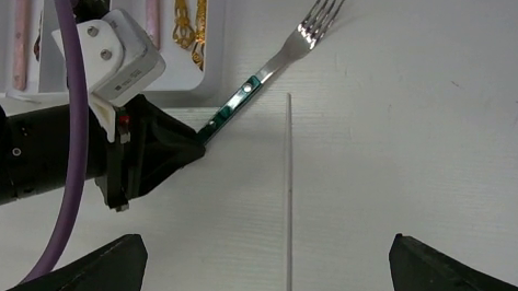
Relative to my fingertips, how far to the side is the teal-handled fork? Measure in cm. Answer: right: 4.1 cm
Let me know the depth of the teal-handled fork. Measure in cm. Answer: approx. 37.8 cm
